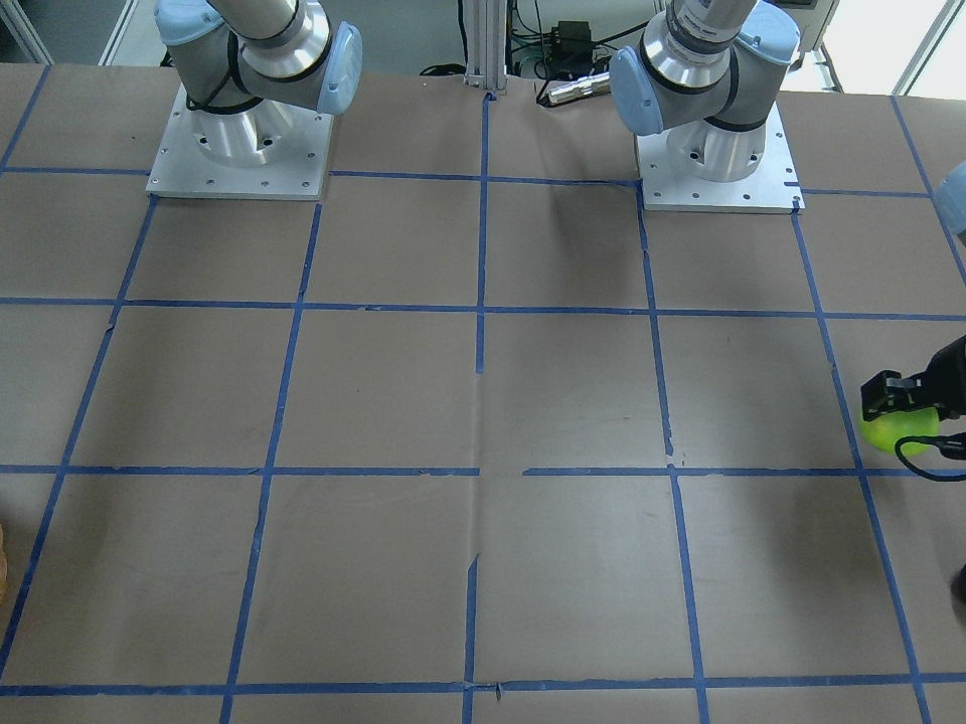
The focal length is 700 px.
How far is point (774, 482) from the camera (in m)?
0.866
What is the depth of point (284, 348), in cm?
93.0
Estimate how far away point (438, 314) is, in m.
0.958
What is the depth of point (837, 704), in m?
0.740
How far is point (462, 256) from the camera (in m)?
1.018
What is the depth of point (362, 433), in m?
0.871
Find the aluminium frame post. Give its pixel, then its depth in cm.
(486, 67), 115.8 cm
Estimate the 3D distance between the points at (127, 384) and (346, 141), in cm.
49.5
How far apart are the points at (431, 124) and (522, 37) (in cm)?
132.9
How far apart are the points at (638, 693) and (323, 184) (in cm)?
82.7
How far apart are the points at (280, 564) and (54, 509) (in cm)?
27.0
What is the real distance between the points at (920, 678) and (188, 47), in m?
1.150
